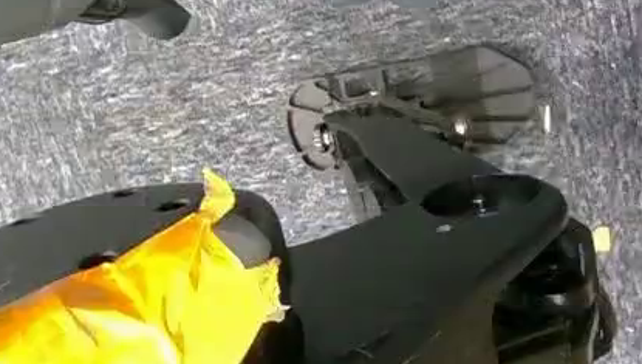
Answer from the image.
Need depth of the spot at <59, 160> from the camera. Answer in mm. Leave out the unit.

757

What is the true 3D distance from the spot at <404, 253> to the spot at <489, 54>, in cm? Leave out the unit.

37.8

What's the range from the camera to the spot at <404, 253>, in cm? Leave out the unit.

22.3

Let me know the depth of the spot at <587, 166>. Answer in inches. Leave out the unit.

22.6

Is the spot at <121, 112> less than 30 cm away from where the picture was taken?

no

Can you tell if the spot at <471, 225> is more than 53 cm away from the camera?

no

